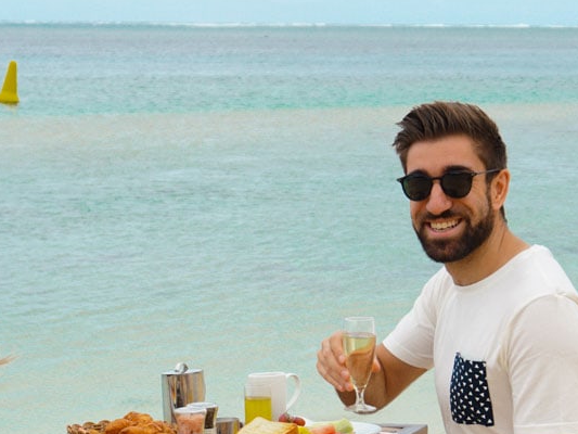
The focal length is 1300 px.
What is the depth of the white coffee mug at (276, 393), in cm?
358.4
